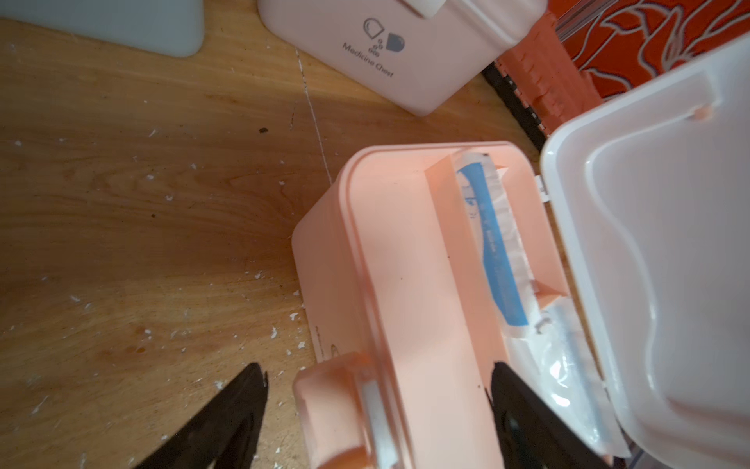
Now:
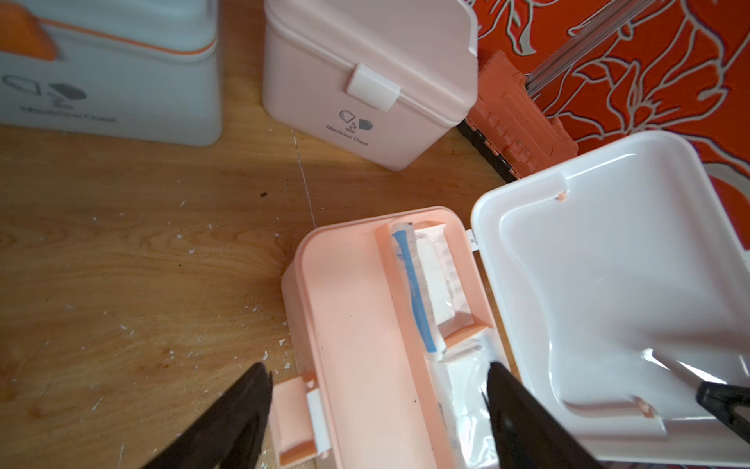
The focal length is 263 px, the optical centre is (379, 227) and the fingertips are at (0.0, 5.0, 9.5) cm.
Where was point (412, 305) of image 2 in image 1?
[484, 264]
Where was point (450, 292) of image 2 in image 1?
[523, 251]
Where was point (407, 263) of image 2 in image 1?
[482, 207]
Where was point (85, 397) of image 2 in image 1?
[20, 396]
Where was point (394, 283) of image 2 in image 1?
[453, 237]
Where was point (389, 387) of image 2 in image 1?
[450, 369]
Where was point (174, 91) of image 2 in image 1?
out of view
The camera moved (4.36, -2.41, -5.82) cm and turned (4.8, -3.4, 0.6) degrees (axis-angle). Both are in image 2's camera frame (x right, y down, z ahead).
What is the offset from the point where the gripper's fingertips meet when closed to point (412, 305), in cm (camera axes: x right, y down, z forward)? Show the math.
Match in image 1: (484, 264)
Lens distortion: small
With the camera's turn undone = (484, 264) rotated by (-4.8, 3.4, -0.6) degrees = (505, 287)
Shift in x = 505 - 412 = 93 px
Pixels from centre = 505 - 379 = 126 px
Depth = (focal length × move right - pixels from centre × move ahead) / shift = (263 × 4.36 - 126 × (-5.82)) / 93 = (1146.68 - (-733.32)) / 93 = 1880 / 93 = 20.2 cm
Right of the camera ≈ 2.5 cm
Down from the camera ≈ 5.6 cm
Offset = (right, down, depth) - fingertips = (2.5, 5.6, 20.2) - (0.0, 5.0, 9.5) = (2.5, 0.6, 10.7) cm
If I closed now, would that point be between the fingertips? no
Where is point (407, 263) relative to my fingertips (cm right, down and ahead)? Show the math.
Match in image 1: (482, 207)
Lens distortion: small
With the camera's turn undone = (482, 207) rotated by (-4.8, 3.4, -0.6) degrees = (500, 228)
Shift in x = 500 - 407 = 93 px
Pixels from centre = 500 - 379 = 121 px
Depth = (focal length × move right - pixels from centre × move ahead) / shift = (263 × 4.36 - 121 × (-5.82)) / 93 = (1146.68 - (-704.22)) / 93 = 1850.9 / 93 = 19.9 cm
Right of the camera = (x - centre x) × depth / focal length = (407 - 379) × 19.9 / 263 = 2.1 cm
Down from the camera = (y - centre y) × depth / focal length = (263 - 227) × 19.9 / 263 = 2.7 cm
Offset = (right, down, depth) - fingertips = (2.1, 2.7, 19.9) - (0.0, 5.0, 9.5) = (2.1, -2.3, 10.4) cm
If I closed now, would that point be between the fingertips? no
